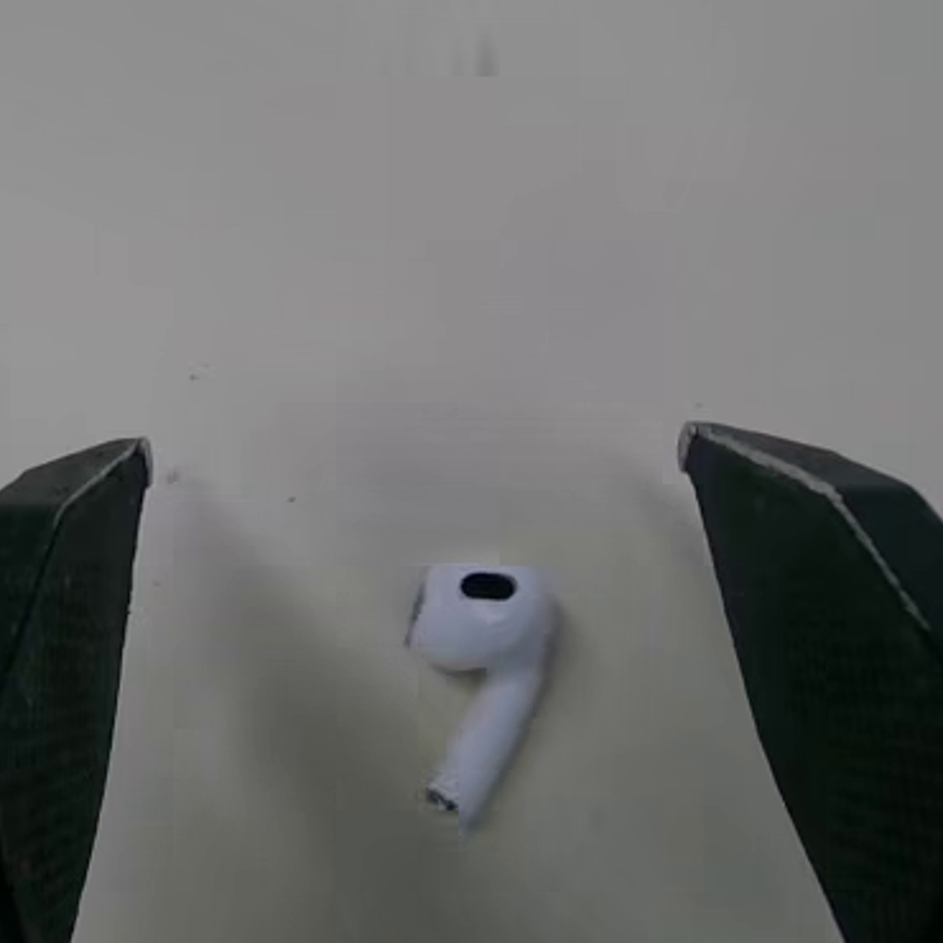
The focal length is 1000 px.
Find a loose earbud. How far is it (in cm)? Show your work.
Pixel: (482, 651)
Opposite edges: (481, 564), (481, 814)
Apparent span = 814 - 564 = 250 px
True span ~ 2.8 cm
Depth = focal length * true span / apparent span = 1000 * 2.8 / 250 = 11.2 cm
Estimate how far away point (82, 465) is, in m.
0.092
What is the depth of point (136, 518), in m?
0.101
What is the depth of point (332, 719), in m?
0.116
